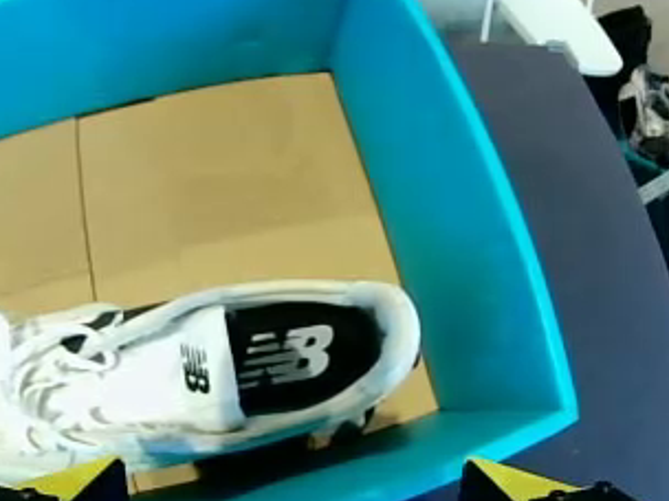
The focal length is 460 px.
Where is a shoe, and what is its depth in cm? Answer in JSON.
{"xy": [227, 370], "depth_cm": 18.7}
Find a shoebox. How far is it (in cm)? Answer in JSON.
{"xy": [159, 128], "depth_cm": 32.5}
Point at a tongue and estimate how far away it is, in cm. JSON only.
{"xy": [172, 381], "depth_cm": 19.0}
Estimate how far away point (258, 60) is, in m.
0.322
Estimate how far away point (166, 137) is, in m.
0.324
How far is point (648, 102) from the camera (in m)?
1.170
